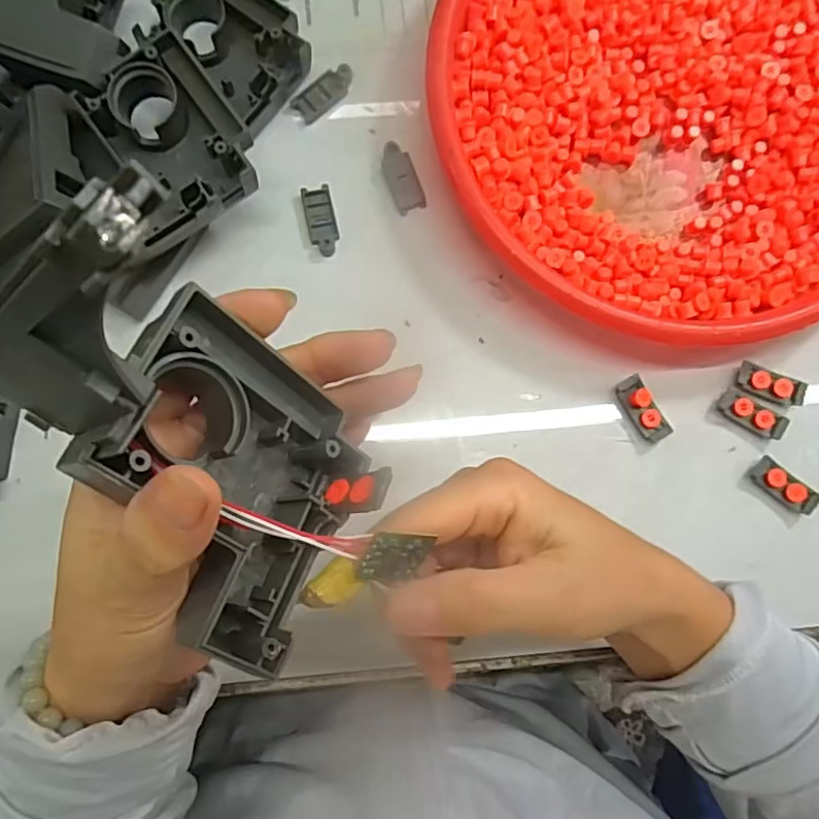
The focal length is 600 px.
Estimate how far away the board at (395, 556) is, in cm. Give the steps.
Edge pixels: (356, 559), (427, 559)
True size: about 2.2 cm
Apparent size = 427 - 356 = 71 px
Distance = focal length * true size / apparent size = 600 * 2.2 / 71 = 18.6 cm
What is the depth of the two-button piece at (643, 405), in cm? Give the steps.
Edge pixels: (622, 380), (659, 442)
True size: about 3.6 cm
Apparent size = sqrt((659 - 622)^2 + (442 - 380)^2) = 72 px
Distance = focal length * true size / apparent size = 600 * 3.6 / 72 = 30.0 cm
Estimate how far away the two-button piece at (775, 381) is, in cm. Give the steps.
Edge pixels: (735, 373), (804, 400)
True size: about 3.8 cm
Apparent size = sqrt((804 - 735)^2 + (400 - 373)^2) = 74 px
Distance = focal length * true size / apparent size = 600 * 3.8 / 74 = 30.8 cm
